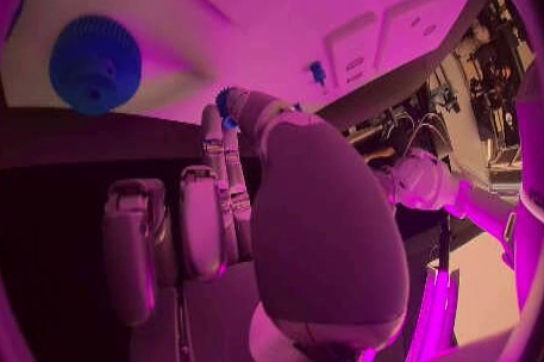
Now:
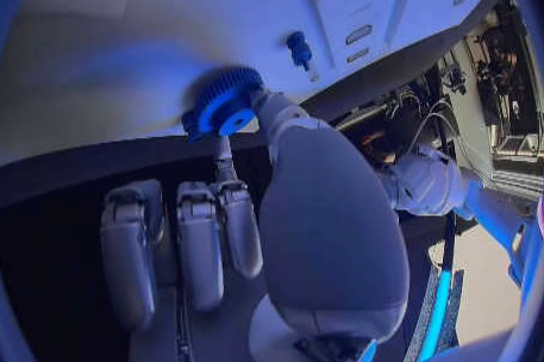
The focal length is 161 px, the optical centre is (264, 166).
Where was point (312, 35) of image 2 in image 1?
[325, 63]
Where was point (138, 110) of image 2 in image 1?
[208, 97]
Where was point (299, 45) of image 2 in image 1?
[318, 70]
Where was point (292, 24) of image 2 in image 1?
[313, 57]
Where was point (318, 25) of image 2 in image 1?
[330, 57]
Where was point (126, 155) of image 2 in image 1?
[170, 140]
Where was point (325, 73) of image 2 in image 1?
[333, 89]
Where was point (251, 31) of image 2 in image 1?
[293, 58]
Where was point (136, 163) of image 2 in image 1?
[172, 152]
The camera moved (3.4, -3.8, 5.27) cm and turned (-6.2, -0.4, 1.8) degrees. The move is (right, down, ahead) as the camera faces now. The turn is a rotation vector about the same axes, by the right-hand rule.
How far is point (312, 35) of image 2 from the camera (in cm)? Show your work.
Same point in image 1: (325, 63)
Lens distortion: too large to triangulate
Depth by eye ≈ 10.0 cm
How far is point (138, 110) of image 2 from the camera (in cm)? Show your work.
Same point in image 1: (208, 97)
Lens distortion: too large to triangulate
Depth by eye ≈ 9.3 cm
